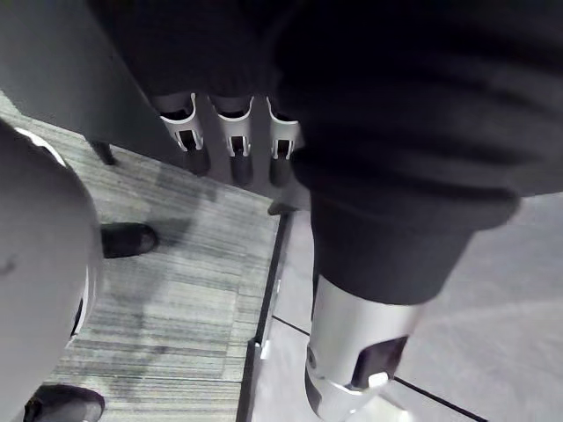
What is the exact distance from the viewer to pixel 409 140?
0.153 feet

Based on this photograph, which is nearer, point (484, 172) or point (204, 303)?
point (484, 172)

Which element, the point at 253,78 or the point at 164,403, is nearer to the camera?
the point at 253,78

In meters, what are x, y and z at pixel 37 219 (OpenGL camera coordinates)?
(-0.142, -0.001, -0.149)

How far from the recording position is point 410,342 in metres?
0.361

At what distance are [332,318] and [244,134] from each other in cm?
11.1

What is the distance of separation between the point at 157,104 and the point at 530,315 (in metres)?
0.351

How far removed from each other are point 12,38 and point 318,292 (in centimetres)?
38.0

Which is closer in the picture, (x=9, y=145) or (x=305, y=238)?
(x=9, y=145)

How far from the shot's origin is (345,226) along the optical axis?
0.061 m

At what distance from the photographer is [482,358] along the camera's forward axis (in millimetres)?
282

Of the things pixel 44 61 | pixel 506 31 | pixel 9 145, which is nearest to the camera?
pixel 506 31

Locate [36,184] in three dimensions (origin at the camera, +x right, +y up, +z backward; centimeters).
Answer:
(-14.5, 1.9, -15.2)

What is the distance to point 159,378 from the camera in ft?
1.938

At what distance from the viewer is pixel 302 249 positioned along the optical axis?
0.695 meters

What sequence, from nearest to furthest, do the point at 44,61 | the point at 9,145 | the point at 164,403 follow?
the point at 9,145 → the point at 44,61 → the point at 164,403

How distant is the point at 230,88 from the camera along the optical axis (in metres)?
0.068

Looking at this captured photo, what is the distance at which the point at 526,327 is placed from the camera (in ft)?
0.834

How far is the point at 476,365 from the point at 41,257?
15.53 inches

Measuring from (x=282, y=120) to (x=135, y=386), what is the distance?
2.245ft

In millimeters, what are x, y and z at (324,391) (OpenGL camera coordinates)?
(15, -72, -109)

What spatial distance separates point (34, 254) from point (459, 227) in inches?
7.89

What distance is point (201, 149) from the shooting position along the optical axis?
0.522 ft
